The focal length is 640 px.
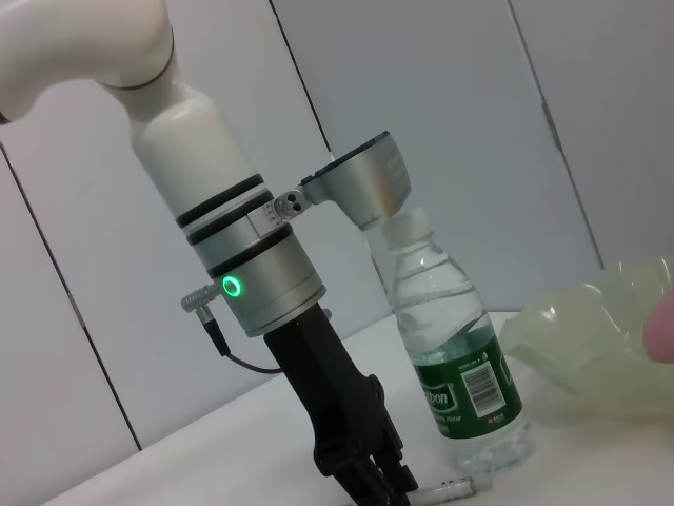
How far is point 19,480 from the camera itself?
74.0cm

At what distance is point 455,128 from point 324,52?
0.810ft

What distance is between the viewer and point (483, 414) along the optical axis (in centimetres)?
40.7

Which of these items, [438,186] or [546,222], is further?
[438,186]

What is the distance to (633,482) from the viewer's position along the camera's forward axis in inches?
13.93

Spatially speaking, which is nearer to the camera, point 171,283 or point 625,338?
point 625,338

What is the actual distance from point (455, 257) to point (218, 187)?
18.54 inches

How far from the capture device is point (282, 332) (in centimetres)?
38.1

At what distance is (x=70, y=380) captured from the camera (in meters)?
0.771

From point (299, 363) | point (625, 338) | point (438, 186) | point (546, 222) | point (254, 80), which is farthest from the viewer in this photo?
point (254, 80)

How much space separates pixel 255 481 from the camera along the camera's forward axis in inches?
21.94

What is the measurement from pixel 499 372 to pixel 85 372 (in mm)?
558

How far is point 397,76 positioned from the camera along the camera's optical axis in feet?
2.447

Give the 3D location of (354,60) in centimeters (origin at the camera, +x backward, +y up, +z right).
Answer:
(-80.2, 24.3, 1.3)

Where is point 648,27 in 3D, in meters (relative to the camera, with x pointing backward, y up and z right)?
(-0.484, 0.171, 0.228)

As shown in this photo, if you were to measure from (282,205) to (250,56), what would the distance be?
57.7cm

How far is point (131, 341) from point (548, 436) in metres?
0.547

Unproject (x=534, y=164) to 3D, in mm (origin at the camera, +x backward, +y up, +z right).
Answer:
(-628, 88, 186)

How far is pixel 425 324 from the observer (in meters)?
0.405

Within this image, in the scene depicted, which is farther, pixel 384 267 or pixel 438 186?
pixel 384 267

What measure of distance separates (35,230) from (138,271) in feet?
0.417

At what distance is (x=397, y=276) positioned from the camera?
1.364 ft

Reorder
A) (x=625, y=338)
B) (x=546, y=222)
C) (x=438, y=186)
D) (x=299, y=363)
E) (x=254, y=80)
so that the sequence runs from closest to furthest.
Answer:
(x=299, y=363) → (x=625, y=338) → (x=546, y=222) → (x=438, y=186) → (x=254, y=80)
